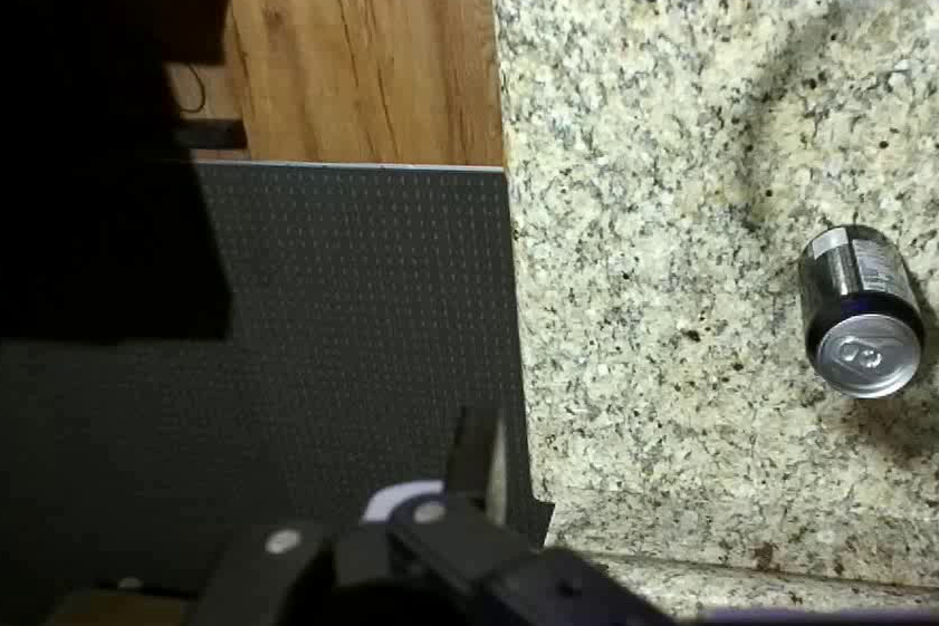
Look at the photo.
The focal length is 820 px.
**Question:** I'm wondering whether the can is less wide than 8cm. Yes or no?
**Answer:** yes

